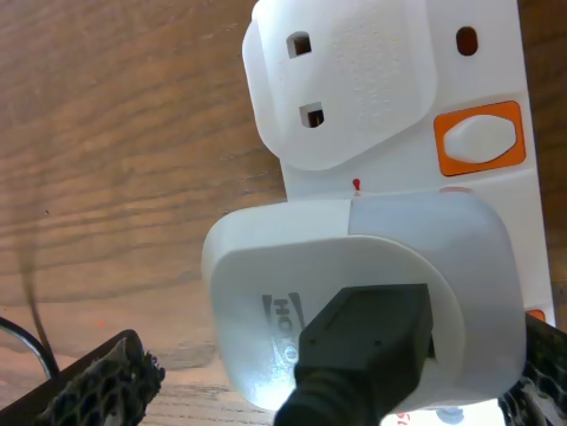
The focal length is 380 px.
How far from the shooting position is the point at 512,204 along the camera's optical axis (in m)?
0.09

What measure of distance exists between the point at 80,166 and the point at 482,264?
0.549 feet

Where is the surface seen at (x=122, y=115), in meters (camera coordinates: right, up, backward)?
(-0.066, 0.040, -0.160)

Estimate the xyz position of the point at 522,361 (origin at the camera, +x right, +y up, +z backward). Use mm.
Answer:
(45, -28, -69)

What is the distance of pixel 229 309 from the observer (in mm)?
86

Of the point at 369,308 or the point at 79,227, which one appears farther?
the point at 79,227

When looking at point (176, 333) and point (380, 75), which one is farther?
point (176, 333)

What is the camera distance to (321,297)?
75mm

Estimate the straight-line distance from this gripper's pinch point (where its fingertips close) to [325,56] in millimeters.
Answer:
75

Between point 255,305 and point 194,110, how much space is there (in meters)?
0.09

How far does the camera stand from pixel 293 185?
0.358 feet

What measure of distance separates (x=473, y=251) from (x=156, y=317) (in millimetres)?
145

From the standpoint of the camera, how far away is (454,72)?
0.09 metres

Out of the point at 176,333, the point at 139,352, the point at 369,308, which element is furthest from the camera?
the point at 176,333

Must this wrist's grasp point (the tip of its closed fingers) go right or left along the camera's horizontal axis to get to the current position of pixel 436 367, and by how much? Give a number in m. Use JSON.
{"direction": "right", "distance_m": 0.024}

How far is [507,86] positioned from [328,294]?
67 millimetres

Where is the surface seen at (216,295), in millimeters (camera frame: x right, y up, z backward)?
(-15, -19, -88)

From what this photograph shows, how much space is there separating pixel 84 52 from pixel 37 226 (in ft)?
0.28

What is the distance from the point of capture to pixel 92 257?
18.1cm

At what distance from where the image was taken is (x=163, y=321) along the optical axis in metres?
0.17

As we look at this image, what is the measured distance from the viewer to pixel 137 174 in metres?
0.16

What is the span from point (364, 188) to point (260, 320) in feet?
0.15

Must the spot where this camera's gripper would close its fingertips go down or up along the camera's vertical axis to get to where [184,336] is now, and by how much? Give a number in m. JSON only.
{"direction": "down", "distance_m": 0.019}

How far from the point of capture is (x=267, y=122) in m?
0.10

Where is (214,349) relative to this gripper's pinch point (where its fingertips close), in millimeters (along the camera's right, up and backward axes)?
(-34, -24, -70)

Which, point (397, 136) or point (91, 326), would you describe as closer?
point (397, 136)

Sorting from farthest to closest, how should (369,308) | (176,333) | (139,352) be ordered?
(176,333)
(139,352)
(369,308)
